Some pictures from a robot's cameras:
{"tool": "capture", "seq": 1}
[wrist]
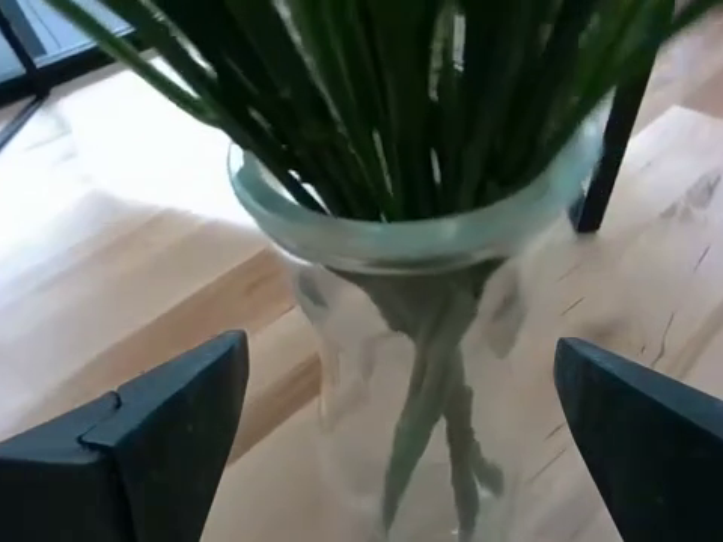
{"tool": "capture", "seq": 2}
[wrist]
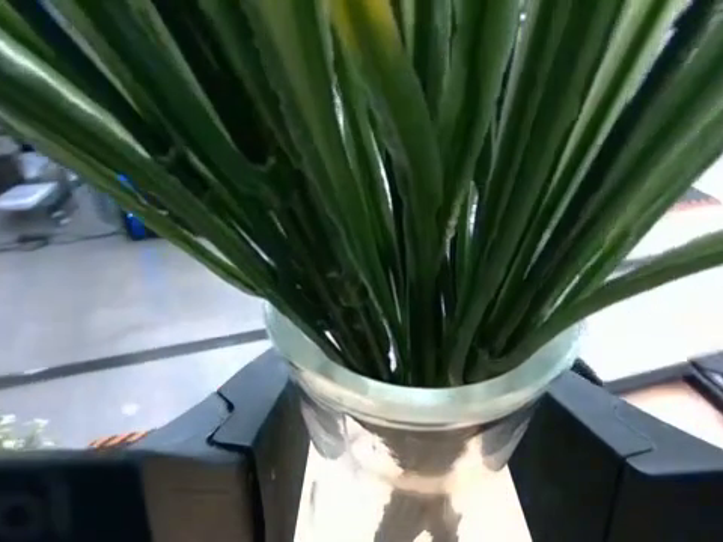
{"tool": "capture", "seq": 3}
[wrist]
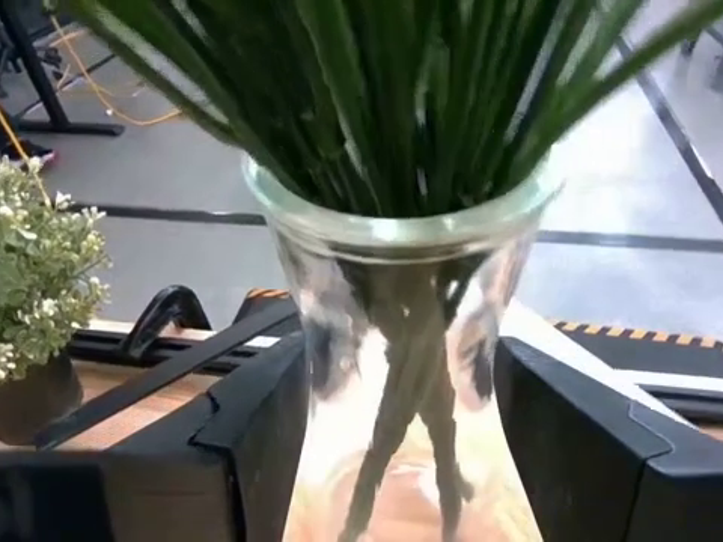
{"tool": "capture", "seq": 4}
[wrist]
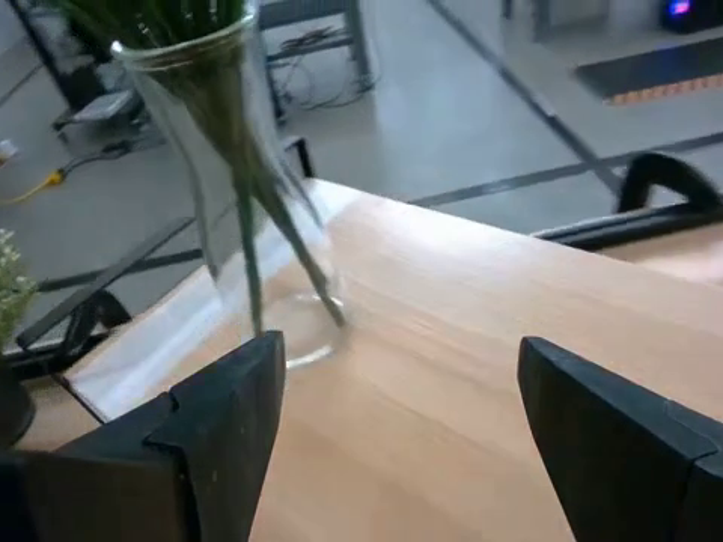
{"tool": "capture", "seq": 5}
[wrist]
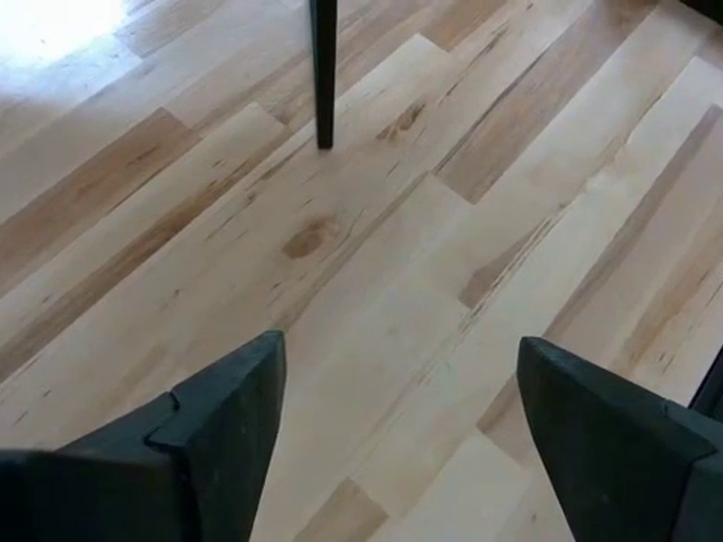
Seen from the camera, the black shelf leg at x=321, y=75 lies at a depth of 281 mm.
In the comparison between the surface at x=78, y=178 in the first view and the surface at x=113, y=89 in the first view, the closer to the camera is the surface at x=78, y=178 in the first view.
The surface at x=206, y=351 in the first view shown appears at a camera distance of 93 mm.
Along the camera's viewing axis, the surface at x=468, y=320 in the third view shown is 79 mm out.
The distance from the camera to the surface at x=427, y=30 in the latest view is 405 mm.
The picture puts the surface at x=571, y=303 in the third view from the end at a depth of 1618 mm.
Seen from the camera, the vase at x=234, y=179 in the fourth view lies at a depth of 171 mm.
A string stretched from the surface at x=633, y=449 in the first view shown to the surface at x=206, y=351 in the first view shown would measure 77 mm.
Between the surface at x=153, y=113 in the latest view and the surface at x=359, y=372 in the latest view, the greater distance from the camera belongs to the surface at x=153, y=113 in the latest view.
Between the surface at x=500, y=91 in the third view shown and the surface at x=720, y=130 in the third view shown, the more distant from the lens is the surface at x=720, y=130 in the third view shown.
